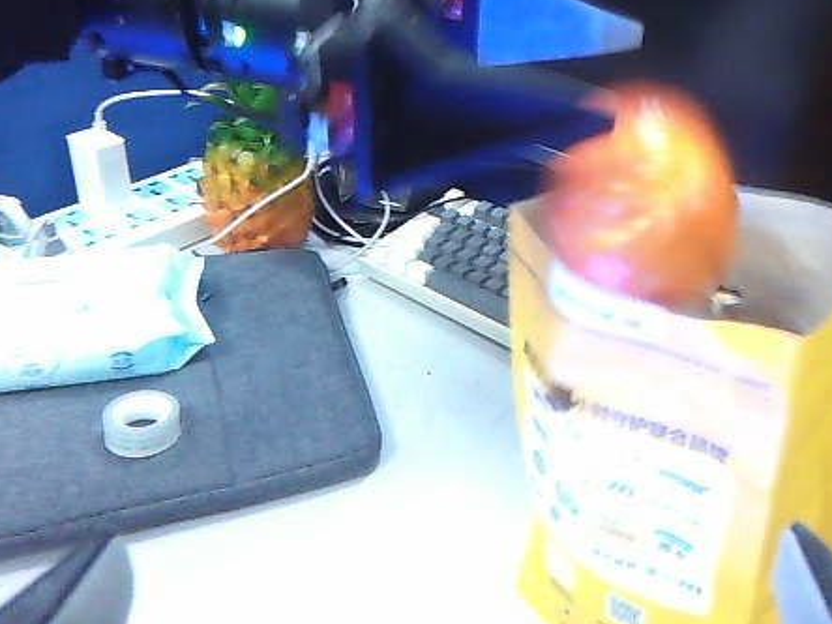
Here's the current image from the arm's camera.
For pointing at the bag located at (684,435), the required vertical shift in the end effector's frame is down.
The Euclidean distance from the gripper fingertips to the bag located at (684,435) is 0.270 m.
